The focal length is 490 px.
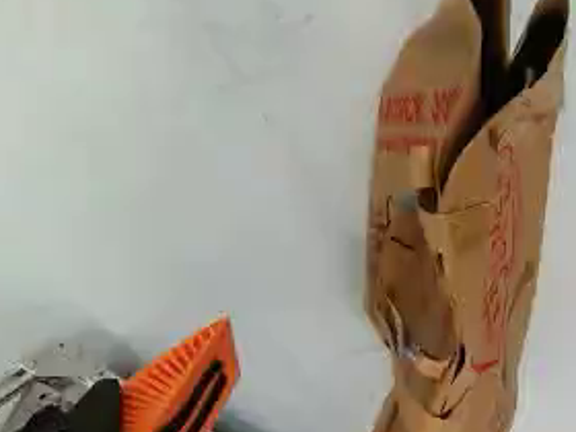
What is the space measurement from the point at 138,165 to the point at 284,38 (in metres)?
0.22

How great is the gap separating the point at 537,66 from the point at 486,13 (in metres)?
0.04

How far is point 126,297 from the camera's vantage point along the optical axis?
65.4 cm

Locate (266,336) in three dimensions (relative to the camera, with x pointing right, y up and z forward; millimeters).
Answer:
(-23, -147, 621)

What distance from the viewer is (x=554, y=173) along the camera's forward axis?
19.68 inches

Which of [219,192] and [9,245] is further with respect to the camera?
[9,245]

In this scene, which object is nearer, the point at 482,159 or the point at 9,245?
the point at 482,159

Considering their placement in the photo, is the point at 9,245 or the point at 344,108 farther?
the point at 9,245

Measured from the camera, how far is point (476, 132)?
0.23 metres

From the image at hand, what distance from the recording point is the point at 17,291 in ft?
2.25

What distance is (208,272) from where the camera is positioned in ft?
2.04

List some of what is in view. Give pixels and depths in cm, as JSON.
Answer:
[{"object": "bag", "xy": [461, 262], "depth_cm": 24.4}]

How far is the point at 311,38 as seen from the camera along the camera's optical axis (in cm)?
54.1

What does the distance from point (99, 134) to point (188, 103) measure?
0.346ft

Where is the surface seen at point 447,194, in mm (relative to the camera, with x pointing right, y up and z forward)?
(77, 10, 234)

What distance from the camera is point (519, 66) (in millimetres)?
211

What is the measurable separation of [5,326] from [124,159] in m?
0.26

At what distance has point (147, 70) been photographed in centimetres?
59.5
